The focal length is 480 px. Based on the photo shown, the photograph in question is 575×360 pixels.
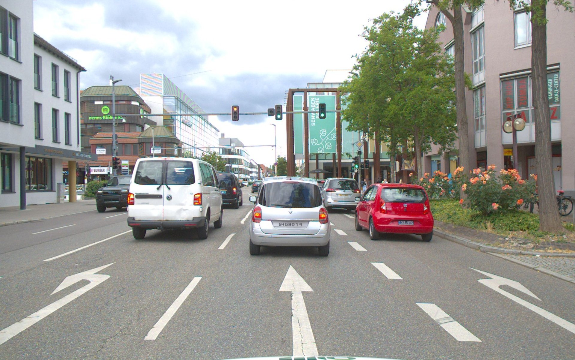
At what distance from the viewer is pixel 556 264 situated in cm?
907

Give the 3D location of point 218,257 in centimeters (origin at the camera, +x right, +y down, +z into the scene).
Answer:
(-144, 149, 948)

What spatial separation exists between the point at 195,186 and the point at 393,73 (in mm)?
13320

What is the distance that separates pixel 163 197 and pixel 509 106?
23.8 metres

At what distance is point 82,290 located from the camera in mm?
6580

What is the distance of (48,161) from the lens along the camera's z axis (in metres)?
35.6

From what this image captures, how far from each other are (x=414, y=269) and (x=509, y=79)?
2382 centimetres

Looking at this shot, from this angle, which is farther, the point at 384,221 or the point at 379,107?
the point at 379,107

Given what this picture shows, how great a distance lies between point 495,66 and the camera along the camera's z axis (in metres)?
29.1

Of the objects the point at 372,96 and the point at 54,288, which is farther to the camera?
the point at 372,96

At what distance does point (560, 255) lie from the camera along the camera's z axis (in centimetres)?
983

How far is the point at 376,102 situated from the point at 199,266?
16.1 m

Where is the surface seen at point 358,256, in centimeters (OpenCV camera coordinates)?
(134, 152, 976)

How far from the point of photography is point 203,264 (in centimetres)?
869

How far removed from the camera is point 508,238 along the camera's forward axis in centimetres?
1103

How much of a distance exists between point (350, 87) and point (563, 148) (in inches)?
473

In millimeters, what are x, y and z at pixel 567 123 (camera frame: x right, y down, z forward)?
(14940, -2762, 26202)

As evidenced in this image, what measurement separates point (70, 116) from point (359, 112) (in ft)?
81.8

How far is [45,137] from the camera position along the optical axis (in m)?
33.8

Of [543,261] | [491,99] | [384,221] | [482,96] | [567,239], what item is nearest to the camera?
[543,261]

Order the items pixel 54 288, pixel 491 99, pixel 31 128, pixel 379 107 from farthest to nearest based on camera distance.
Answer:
1. pixel 491 99
2. pixel 31 128
3. pixel 379 107
4. pixel 54 288

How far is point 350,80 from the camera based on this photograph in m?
31.0
